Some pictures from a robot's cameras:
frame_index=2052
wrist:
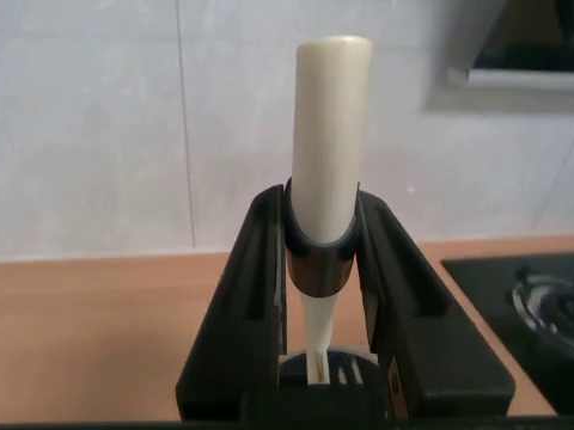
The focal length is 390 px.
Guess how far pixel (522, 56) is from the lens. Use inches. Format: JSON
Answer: {"result_in": 22.7}
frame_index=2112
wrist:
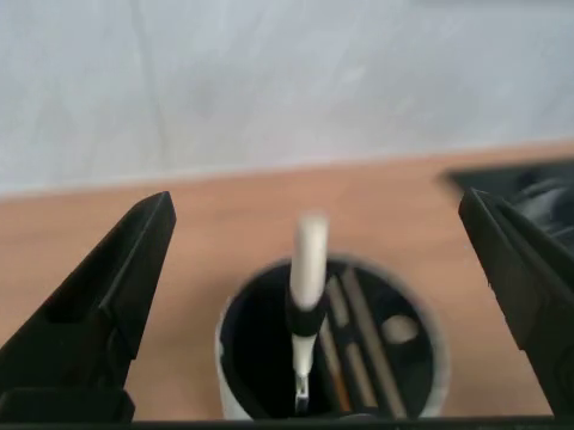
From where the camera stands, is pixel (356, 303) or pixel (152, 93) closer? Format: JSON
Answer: {"result": "pixel (356, 303)"}
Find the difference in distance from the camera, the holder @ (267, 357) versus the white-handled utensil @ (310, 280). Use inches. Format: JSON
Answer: {"result_in": 3.0}
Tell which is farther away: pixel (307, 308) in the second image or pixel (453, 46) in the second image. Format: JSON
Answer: {"result": "pixel (453, 46) in the second image"}
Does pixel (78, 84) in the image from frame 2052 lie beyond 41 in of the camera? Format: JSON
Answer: {"result": false}
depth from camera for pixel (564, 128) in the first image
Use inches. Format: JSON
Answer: {"result_in": 31.1}
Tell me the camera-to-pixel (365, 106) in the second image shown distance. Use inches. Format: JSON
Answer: {"result_in": 28.7}
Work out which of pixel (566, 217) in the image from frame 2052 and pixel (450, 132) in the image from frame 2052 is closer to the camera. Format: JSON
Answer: {"result": "pixel (450, 132) in the image from frame 2052"}
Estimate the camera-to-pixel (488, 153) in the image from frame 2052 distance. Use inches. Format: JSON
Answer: {"result_in": 31.1}
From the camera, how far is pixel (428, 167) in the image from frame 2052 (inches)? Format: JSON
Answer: {"result_in": 30.9}
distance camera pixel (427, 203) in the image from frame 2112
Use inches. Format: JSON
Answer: {"result_in": 27.2}
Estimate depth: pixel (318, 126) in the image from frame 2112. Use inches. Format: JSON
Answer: {"result_in": 28.9}
